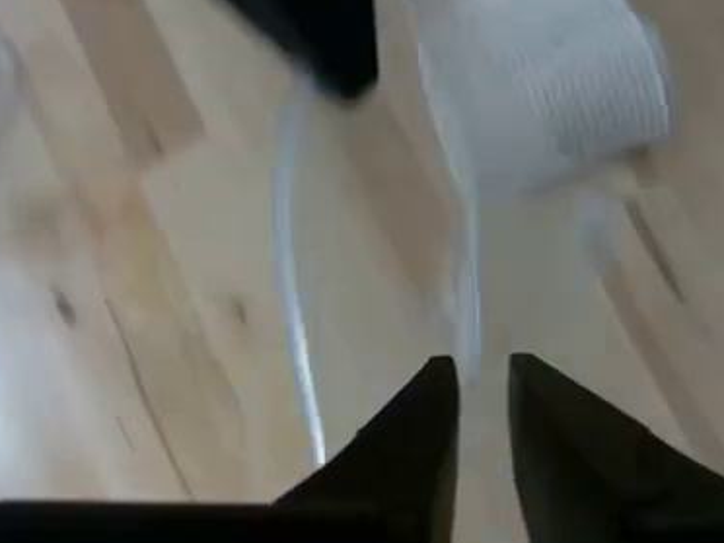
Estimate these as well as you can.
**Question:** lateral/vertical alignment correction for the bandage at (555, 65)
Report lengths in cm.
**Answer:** Right: 3.8 centimetres, then up: 4.9 centimetres

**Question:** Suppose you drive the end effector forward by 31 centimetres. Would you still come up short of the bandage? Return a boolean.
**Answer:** False

